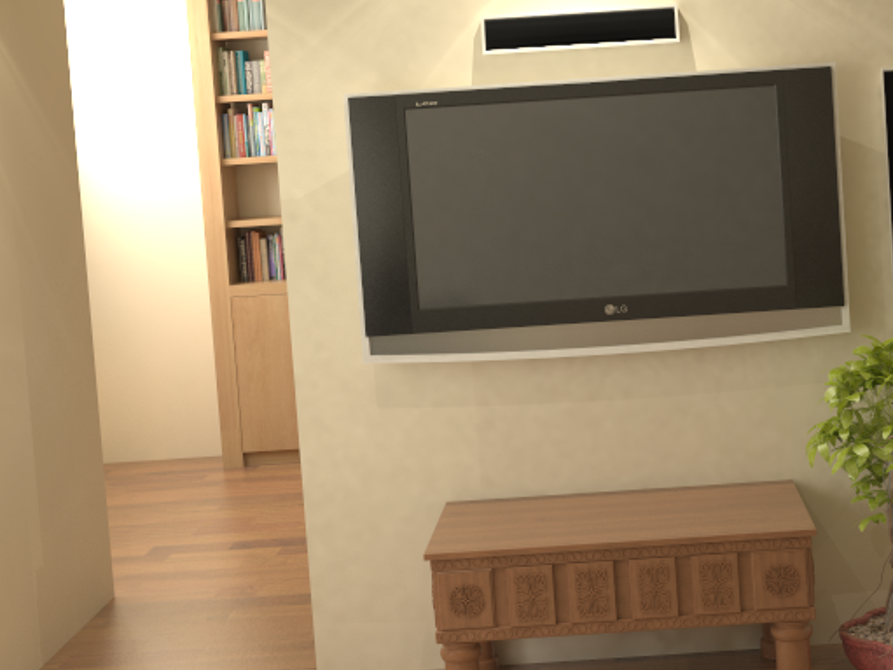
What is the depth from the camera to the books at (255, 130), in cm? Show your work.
Edge pixels: (256, 104), (256, 155)
Physical size across the line of sight ≈ 25.0 cm
Apparent size = 155 - 104 = 51 px
Focal length ≈ 1550 px
Depth = focal length * physical size / apparent size = 1550 * 25.0 / 51 = 759.8 cm
